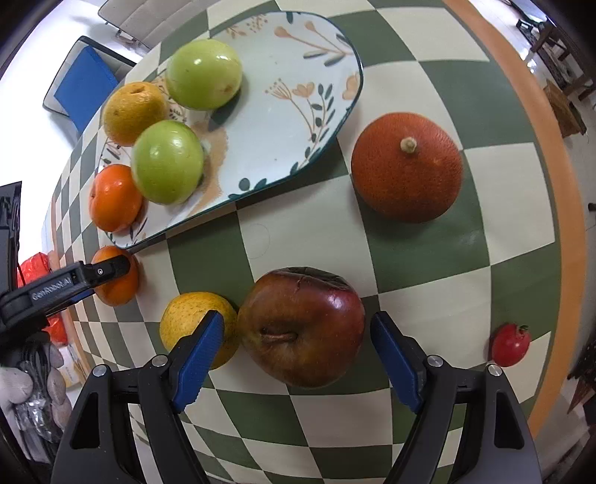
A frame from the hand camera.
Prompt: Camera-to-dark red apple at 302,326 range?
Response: Depth: 9.1 cm.

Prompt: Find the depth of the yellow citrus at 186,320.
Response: Depth: 12.1 cm.

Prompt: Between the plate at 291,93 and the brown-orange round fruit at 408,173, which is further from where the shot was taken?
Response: The farther one is the plate.

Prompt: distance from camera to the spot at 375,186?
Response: 8.8 cm or so.

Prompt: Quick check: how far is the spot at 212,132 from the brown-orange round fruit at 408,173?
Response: The distance is about 13.8 cm.

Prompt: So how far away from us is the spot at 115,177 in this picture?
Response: About 13.5 cm from the camera.

